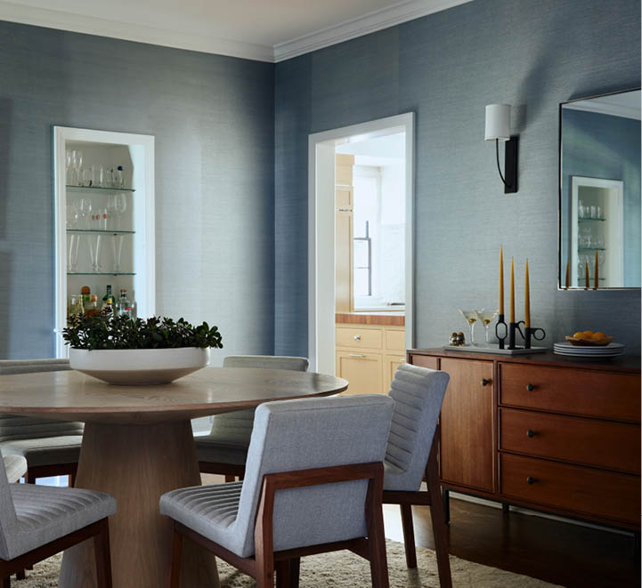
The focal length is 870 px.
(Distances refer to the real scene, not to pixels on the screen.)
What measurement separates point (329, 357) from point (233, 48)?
2067 mm

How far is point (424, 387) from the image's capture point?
2721 mm

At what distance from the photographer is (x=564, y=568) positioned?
10.6 feet

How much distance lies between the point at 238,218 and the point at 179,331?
289 cm

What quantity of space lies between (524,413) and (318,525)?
1659 mm

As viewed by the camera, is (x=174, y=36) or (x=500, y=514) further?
(x=174, y=36)

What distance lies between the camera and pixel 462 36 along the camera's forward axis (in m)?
4.47

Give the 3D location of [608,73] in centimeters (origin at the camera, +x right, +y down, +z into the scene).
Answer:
(125, -96, 378)

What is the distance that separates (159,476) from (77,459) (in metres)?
0.64

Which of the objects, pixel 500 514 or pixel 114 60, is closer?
pixel 500 514

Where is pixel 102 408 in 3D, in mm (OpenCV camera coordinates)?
(-575, 303, 2297)

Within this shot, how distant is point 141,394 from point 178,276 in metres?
2.86

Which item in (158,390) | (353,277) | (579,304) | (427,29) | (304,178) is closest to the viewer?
(158,390)

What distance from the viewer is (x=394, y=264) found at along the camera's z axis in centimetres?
833

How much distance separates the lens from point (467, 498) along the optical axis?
4285mm

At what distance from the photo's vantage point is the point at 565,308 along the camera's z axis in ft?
13.0

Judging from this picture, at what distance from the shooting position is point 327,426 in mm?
2141

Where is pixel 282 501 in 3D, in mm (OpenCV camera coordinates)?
(-94, 509, 2139)

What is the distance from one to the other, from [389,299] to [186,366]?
18.6 feet

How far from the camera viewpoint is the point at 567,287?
3.91 meters

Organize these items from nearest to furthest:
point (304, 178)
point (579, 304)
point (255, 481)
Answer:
point (255, 481) → point (579, 304) → point (304, 178)

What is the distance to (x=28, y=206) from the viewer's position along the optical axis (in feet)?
15.8
